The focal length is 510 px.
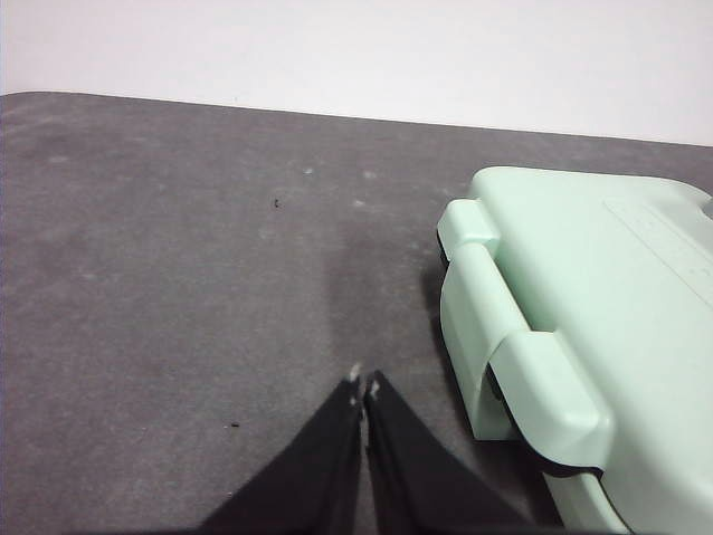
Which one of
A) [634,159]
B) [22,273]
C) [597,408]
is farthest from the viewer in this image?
[634,159]

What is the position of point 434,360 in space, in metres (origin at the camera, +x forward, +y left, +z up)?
(0.302, -0.046, -0.055)

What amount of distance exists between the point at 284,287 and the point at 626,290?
0.209m

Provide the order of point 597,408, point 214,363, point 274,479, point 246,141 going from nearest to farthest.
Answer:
point 274,479, point 597,408, point 214,363, point 246,141

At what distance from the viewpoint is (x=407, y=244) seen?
0.416 m

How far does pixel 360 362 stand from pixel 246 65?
0.487 metres

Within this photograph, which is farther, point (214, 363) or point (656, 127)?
point (656, 127)

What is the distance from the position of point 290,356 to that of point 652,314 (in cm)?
18.4

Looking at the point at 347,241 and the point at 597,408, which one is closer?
the point at 597,408

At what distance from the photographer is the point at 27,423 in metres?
0.239

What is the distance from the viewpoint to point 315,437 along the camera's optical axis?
0.088m

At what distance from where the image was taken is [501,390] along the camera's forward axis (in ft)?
0.681

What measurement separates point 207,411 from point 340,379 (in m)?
0.071

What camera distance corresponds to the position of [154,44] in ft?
2.036

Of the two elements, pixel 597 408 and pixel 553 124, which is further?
pixel 553 124

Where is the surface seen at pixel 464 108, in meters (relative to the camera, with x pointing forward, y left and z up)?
(0.701, -0.149, 0.219)

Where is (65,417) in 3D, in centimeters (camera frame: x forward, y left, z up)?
(24.5, 13.8, -7.1)

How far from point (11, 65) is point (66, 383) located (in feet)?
1.781

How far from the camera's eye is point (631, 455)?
0.162m

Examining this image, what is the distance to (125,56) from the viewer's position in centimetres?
62.6

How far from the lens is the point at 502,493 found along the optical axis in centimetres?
23.3

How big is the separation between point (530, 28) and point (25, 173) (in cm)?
59.1

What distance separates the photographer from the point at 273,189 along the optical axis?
476 mm
